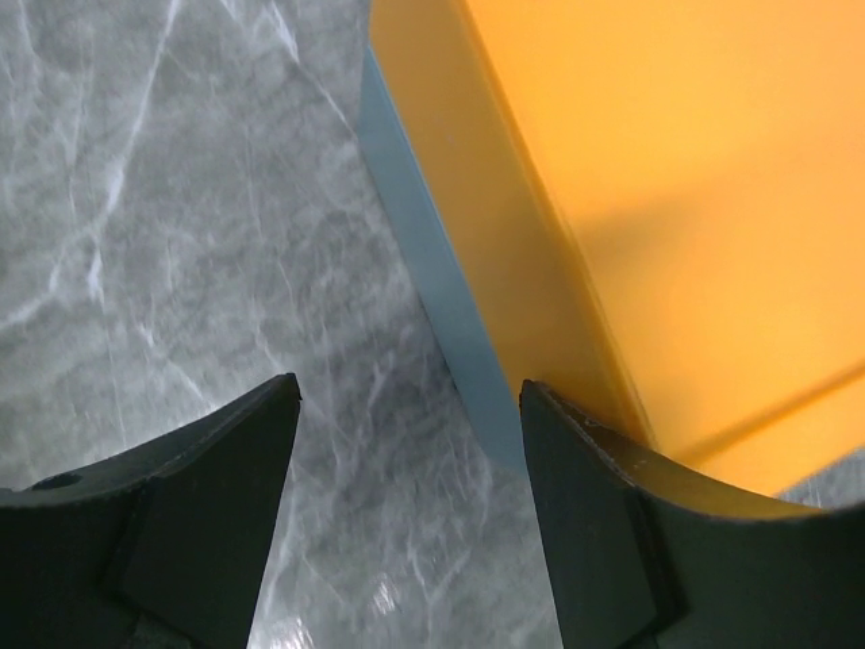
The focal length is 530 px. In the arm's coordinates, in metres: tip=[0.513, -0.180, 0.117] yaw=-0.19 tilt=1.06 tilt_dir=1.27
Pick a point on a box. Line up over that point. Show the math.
Box: at (649, 203)
Going straight down, the gripper lands at: (378, 400)
Gap right in the image ≈ 0.047 m
Gap up in the image ≈ 0.042 m
Image right, in the arm's axes = (cos(yaw), sin(yaw)) = (cos(-0.19), sin(-0.19)) = (0.982, -0.189)
Image up, in the arm's axes = (-sin(yaw), cos(yaw)) = (0.189, 0.982)
Move = gap right × image right + gap up × image up = 0.047 × (0.982, -0.189) + 0.042 × (0.189, 0.982) = (0.054, 0.032) m
New position = tip + move = (0.513, -0.180) + (0.054, 0.032) = (0.567, -0.148) m
Length of the move = √(0.054² + 0.032²) = 0.063 m
Already lined up (within 0.02 m)? 0.063 ≥ 0.02, so no
